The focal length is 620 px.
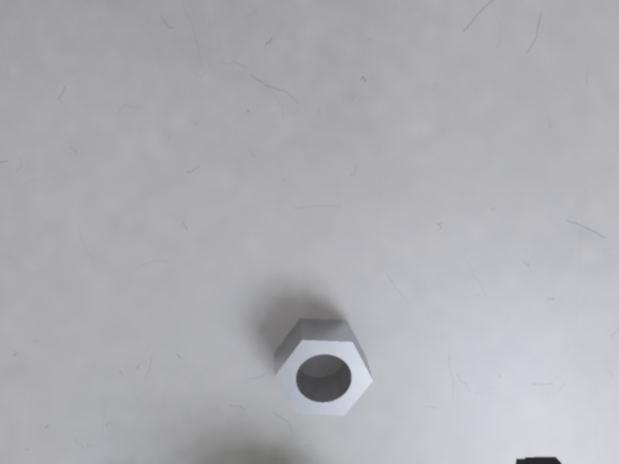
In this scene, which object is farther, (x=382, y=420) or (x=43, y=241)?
(x=382, y=420)

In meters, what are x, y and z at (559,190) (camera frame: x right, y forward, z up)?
(0.091, 0.232, 0.015)

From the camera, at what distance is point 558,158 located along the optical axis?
228mm

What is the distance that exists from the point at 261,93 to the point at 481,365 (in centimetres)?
14.0

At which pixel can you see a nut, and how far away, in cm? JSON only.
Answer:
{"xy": [327, 388], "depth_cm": 24.5}

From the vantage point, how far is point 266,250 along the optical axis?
0.763ft

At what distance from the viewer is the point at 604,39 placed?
214 millimetres

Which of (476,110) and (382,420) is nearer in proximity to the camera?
(476,110)

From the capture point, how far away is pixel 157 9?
201 millimetres

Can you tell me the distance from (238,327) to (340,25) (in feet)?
0.39

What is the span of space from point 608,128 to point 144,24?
16.4cm

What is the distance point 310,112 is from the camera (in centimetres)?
21.6

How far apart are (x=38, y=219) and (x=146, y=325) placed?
2.23 inches

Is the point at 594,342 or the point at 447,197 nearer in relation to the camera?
the point at 447,197

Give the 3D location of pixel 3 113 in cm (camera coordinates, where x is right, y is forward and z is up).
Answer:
(-10.5, 20.9, 4.1)

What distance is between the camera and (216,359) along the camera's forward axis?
247mm

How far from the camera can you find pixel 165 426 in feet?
0.84

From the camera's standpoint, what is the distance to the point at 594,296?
24.8 cm
